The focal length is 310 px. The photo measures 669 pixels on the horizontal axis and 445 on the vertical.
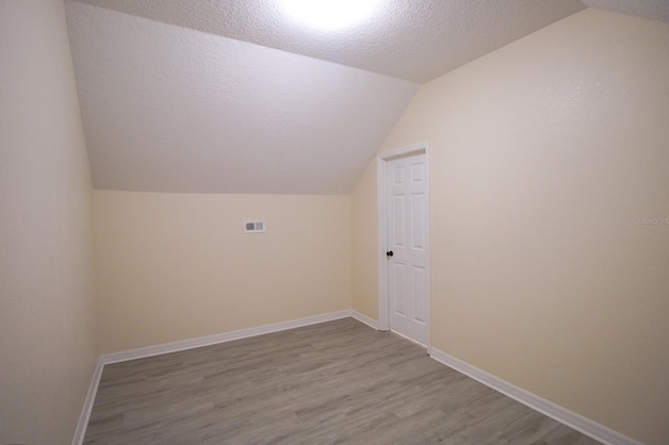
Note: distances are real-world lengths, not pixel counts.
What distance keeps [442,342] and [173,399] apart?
2.39 meters

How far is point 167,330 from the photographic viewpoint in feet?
10.7

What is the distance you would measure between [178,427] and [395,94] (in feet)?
10.9

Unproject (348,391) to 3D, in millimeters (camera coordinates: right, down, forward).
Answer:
(117, 1362, 2477)

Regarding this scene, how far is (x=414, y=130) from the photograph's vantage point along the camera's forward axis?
319cm

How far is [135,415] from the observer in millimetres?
2225

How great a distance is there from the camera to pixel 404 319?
357 cm

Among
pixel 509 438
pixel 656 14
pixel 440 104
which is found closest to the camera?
pixel 656 14

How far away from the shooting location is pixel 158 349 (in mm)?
3222

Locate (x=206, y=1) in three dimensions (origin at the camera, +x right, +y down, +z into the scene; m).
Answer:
(-0.77, -1.33, 1.83)

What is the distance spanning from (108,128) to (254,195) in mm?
1545

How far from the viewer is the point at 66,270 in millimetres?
1820

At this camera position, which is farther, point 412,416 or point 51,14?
point 412,416

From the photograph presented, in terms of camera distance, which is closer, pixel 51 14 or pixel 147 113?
pixel 51 14

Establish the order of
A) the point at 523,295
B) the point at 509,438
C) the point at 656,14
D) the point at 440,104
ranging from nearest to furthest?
the point at 656,14 < the point at 509,438 < the point at 523,295 < the point at 440,104

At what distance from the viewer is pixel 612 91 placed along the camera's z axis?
182 centimetres

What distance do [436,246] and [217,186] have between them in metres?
2.43

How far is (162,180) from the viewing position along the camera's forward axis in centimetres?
312

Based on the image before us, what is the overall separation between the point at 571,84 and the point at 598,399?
2.03 meters

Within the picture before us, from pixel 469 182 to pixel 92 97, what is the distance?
309 cm

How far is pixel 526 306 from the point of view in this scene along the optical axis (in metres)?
2.29

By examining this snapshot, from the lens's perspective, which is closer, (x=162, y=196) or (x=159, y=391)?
(x=159, y=391)

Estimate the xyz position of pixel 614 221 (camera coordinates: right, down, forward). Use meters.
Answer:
(1.69, 0.00, 1.84)
